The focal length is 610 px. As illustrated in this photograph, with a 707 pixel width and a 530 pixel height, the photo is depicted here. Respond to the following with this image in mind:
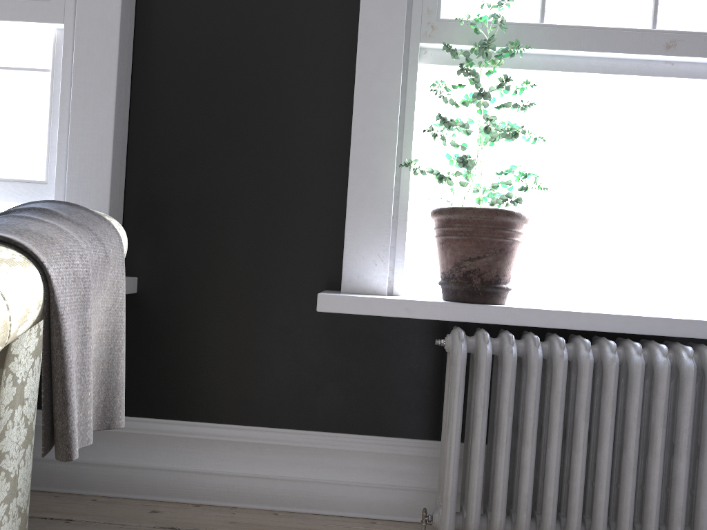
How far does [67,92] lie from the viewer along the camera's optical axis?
2435 millimetres

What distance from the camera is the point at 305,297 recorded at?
99.2 inches

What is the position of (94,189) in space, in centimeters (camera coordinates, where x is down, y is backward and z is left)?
(-35, -241, 102)

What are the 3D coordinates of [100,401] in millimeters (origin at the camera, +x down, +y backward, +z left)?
(306, -1508, 623)

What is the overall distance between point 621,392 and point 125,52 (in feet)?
7.57

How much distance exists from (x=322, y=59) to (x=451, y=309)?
3.79ft

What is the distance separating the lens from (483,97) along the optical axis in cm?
212

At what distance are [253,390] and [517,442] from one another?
1.07 metres

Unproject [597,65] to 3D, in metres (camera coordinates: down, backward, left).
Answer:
(-0.83, -2.40, -0.96)

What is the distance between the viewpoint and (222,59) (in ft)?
8.26

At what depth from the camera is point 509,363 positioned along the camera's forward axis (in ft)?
6.91

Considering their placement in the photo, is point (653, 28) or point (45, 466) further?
point (45, 466)

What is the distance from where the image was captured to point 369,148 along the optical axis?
236 centimetres

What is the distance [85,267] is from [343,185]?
134cm

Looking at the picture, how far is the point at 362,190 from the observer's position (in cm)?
236

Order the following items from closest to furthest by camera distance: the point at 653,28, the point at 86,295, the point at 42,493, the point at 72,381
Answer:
the point at 72,381 → the point at 86,295 → the point at 653,28 → the point at 42,493

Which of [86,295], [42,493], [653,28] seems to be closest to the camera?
[86,295]

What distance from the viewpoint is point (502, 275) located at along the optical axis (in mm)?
2213

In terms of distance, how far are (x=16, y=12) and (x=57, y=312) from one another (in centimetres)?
183

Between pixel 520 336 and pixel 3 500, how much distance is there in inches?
72.9

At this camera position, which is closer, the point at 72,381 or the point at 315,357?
the point at 72,381

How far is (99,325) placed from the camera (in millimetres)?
1470

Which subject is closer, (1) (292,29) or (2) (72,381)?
(2) (72,381)
